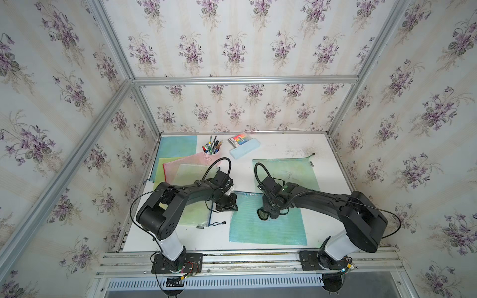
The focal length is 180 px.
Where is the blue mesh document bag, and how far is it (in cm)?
(169, 147), 116.0 cm
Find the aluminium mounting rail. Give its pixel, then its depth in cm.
(375, 262), 76.2 cm
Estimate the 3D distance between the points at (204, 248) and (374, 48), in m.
1.196
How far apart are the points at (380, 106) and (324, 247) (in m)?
0.701
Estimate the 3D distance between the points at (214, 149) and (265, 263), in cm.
59.5
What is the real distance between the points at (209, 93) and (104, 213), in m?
0.777
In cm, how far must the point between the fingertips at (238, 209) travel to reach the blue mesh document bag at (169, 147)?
60.5
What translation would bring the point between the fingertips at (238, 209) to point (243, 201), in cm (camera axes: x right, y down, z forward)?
2.7, -3.3, 2.5
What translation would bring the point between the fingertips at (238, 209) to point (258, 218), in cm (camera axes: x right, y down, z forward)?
9.7, 3.4, -2.1
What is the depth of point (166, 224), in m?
0.458
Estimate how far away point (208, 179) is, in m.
0.782
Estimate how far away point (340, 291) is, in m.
0.690
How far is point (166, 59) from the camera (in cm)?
90.9
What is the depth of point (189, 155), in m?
1.114
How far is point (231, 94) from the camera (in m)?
1.077
